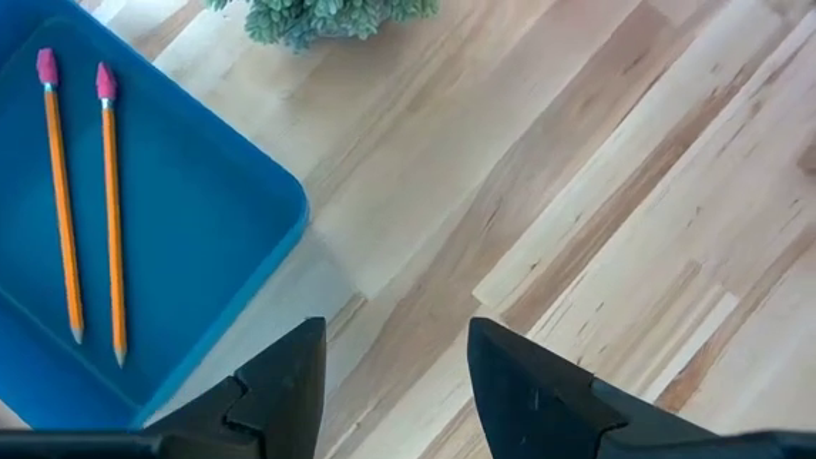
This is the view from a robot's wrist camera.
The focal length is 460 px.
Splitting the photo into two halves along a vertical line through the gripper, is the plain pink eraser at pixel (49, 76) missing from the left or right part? right
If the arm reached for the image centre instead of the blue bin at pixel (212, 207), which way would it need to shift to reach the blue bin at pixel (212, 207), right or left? left
